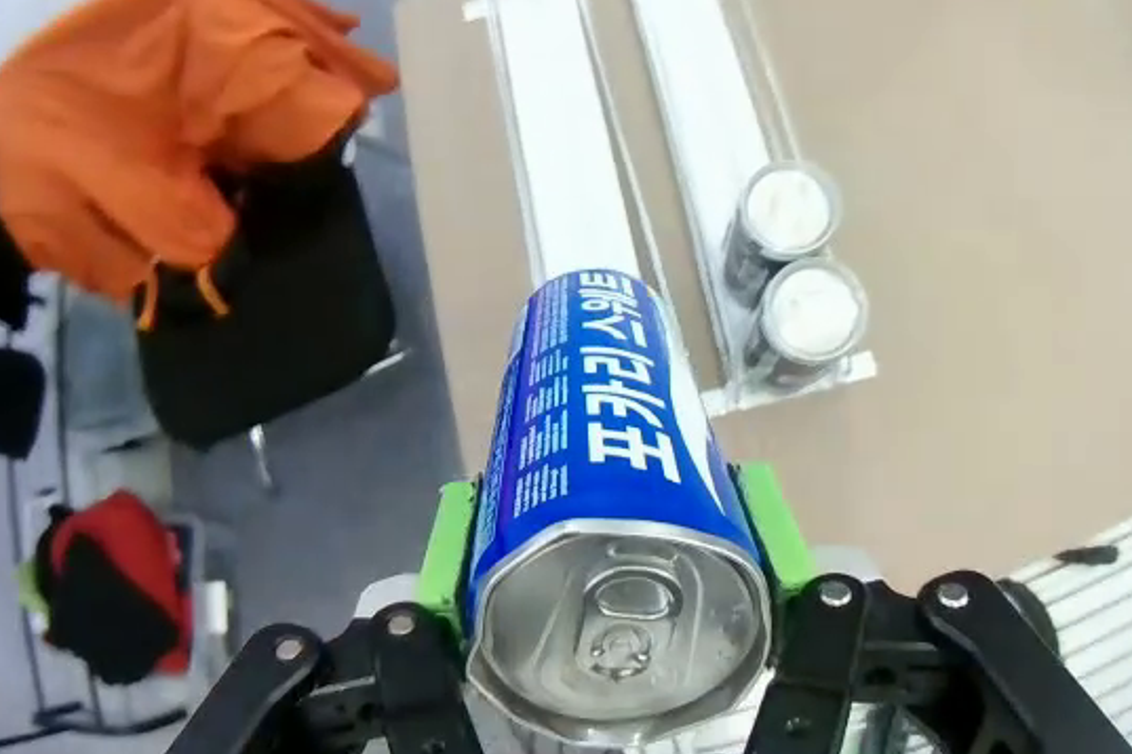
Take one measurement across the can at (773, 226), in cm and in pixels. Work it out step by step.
Real span ~ 4.7 cm
Opposite edges: (744, 190), (798, 257)
Span in the image = sqrt((798 - 744)**2 + (257 - 190)**2) = 86 px
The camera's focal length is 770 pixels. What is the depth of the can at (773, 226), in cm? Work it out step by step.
Distance = focal length * real span / span in the image = 770 * 4.7 / 86 = 42.1 cm
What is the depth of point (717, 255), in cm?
54.7
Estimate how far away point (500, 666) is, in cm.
10.7
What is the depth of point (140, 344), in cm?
114.3
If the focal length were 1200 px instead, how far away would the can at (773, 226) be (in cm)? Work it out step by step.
Distance = focal length * real span / span in the image = 1200 * 4.7 / 86 = 65.6 cm
